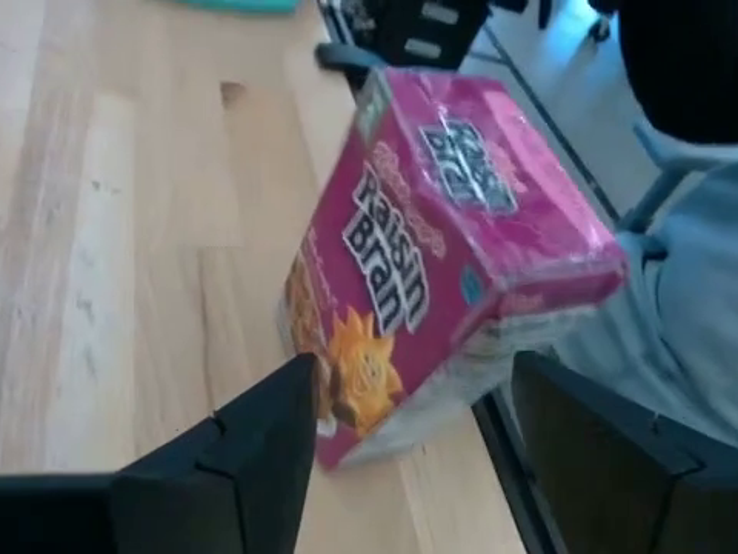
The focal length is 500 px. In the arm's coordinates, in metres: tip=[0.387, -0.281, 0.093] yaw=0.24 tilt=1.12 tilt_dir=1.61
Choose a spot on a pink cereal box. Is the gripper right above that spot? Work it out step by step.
Pink cereal box: at (460, 256)
Spot straight below the gripper: (298, 499)
Gap right in the picture ≈ 0.000 m
Gap up in the picture ≈ 0.013 m
Picture right, in the arm's axes = (cos(yaw), sin(yaw)) = (cos(0.24), sin(0.24)) = (0.971, 0.238)
Picture up, in the arm's axes = (-sin(yaw), cos(yaw)) = (-0.238, 0.971)
Move = gap right · picture right + gap up · picture up = 0.000 · (0.971, 0.238) + 0.013 · (-0.238, 0.971) = (-0.003, 0.013) m
Goal = tip + move = (0.387, -0.281) + (-0.003, 0.013) = (0.384, -0.268) m
Distance to move = √((-0.003)² + 0.013²) = 0.013 m
Lined up (within 0.02 m)? 0.013 < 0.02, so yes
